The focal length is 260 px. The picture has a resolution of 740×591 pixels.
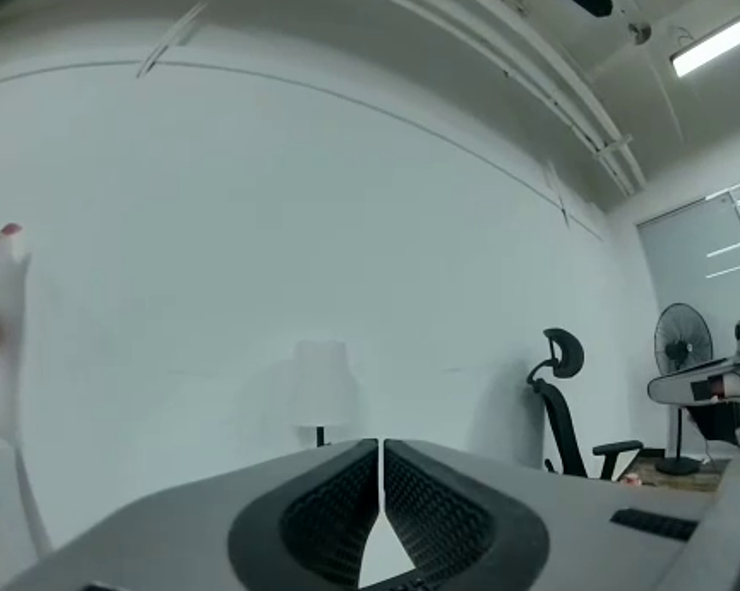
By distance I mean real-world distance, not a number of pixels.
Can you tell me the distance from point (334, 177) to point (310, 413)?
73.1cm

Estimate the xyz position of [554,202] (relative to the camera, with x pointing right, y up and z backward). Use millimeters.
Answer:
(1347, 708, -1598)

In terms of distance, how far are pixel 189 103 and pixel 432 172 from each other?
0.981 metres

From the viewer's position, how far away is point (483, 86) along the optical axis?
1.781 m

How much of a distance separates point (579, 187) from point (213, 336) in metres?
3.254

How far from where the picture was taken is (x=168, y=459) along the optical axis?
17.75 inches

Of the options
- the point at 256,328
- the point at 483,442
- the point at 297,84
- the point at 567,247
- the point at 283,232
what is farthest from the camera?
the point at 567,247

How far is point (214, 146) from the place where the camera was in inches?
27.53

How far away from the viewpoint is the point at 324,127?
88.9 centimetres

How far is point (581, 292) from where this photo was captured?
142.2cm

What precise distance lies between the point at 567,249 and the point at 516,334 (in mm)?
1001

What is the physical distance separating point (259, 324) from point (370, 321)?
306mm

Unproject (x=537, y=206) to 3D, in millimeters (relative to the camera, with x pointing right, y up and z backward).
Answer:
(1061, 590, -1430)

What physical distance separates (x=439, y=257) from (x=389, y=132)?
0.603m

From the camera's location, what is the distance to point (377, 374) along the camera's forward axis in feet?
2.331

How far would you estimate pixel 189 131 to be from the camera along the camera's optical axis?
676mm

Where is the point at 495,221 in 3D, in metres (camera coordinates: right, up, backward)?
(0.611, 0.369, -1.160)

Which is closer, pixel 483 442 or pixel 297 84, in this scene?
pixel 483 442

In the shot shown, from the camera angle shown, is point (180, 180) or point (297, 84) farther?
point (297, 84)

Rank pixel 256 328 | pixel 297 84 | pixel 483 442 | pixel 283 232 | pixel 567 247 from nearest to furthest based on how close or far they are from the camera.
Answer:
pixel 256 328
pixel 283 232
pixel 483 442
pixel 297 84
pixel 567 247

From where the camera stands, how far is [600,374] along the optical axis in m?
1.312

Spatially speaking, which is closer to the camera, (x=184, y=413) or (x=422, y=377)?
(x=184, y=413)

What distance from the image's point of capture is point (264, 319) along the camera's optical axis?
63.6 cm
